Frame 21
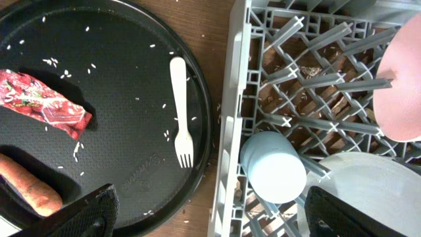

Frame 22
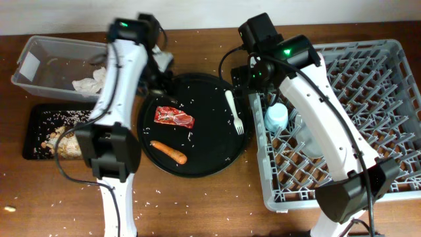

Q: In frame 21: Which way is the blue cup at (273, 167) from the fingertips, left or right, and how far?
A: 6.6 centimetres to the right.
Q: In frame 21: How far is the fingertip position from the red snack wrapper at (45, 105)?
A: 31.2 centimetres.
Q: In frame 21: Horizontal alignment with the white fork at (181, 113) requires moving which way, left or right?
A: Left.
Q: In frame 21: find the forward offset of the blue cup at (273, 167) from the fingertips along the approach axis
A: 10.7 centimetres.
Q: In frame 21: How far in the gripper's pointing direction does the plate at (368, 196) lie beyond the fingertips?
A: 11.7 centimetres.
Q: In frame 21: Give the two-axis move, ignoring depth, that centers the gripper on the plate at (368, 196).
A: 18.7 centimetres to the right, 11.6 centimetres down.
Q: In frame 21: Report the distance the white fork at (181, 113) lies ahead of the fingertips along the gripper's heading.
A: 21.0 centimetres.
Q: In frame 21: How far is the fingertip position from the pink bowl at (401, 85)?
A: 25.2 centimetres.
